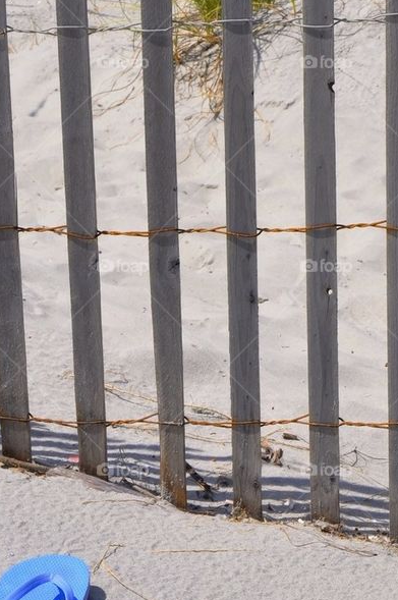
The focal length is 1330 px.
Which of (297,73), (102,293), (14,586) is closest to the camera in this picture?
(14,586)

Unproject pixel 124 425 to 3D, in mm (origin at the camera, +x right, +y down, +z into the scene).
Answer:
(-158, 267, 2872)

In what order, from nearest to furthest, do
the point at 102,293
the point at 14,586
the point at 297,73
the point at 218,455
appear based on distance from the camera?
the point at 14,586 → the point at 218,455 → the point at 102,293 → the point at 297,73

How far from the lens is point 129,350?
11.2 ft

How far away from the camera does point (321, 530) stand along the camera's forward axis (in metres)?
2.62

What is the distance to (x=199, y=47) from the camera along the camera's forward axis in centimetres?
500

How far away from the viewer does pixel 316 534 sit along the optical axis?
8.49 ft

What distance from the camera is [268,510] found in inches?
111

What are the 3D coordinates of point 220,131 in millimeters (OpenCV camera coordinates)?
(75, -595, 4670)

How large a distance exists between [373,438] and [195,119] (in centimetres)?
189

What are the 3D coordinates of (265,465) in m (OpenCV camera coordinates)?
(0.15, 0.37, 3.03)

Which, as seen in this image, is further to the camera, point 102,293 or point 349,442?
point 102,293

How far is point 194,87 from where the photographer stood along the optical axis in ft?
16.0

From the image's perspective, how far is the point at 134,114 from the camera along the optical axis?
4898 millimetres

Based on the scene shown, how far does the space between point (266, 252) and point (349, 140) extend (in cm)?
59

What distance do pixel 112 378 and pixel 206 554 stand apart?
2.92 ft

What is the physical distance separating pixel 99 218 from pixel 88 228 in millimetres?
1702

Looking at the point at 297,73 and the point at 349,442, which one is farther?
the point at 297,73

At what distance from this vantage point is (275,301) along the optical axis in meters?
3.80

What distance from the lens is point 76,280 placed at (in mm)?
2595

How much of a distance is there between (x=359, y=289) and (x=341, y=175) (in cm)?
56

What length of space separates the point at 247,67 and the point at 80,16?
13.1 inches

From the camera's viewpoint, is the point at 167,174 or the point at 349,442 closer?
the point at 167,174
